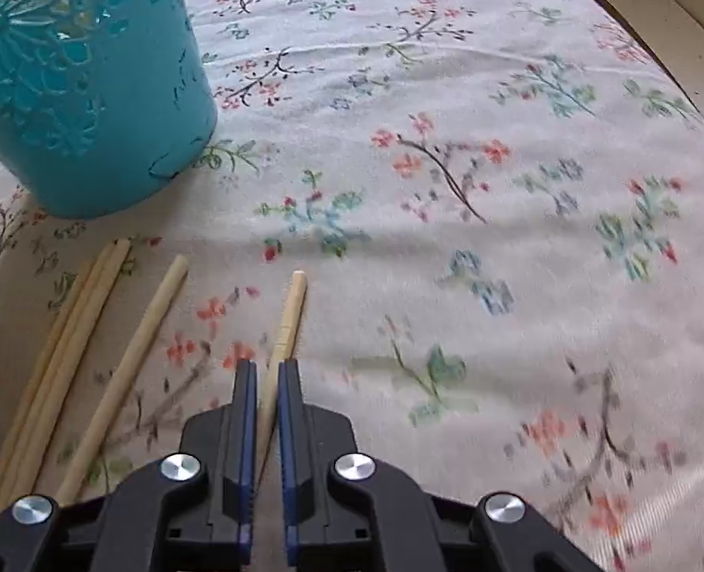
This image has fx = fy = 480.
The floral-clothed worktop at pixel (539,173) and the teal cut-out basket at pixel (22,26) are 18.3 cm apart.
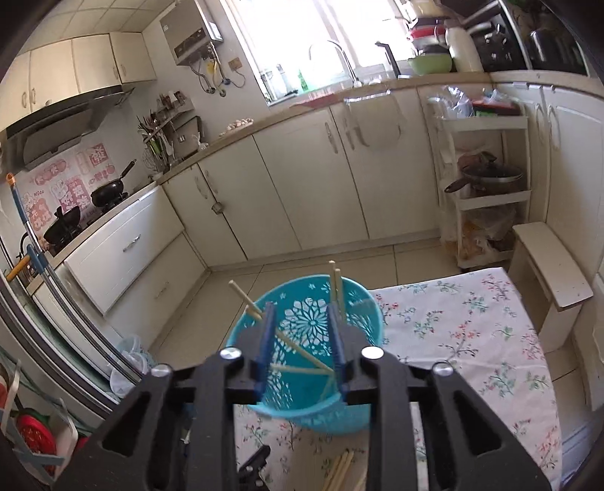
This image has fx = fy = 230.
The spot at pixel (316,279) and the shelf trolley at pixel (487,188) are 77.1 cm apart.
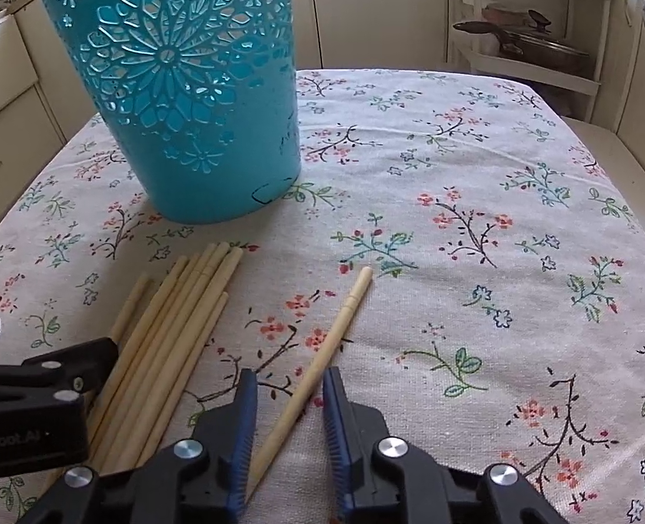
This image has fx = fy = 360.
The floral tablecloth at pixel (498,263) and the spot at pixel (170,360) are 15.5 cm apart.
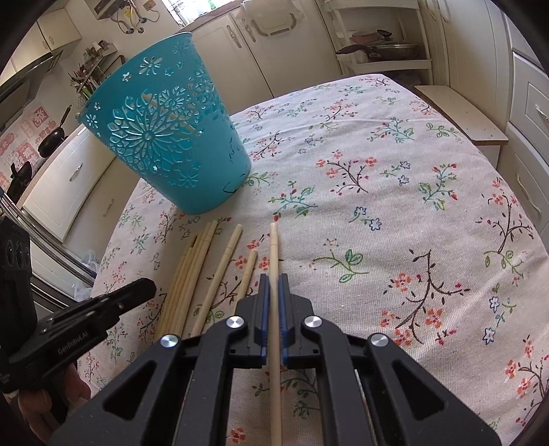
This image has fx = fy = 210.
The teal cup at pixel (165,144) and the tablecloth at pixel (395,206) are 17.6 cm apart.
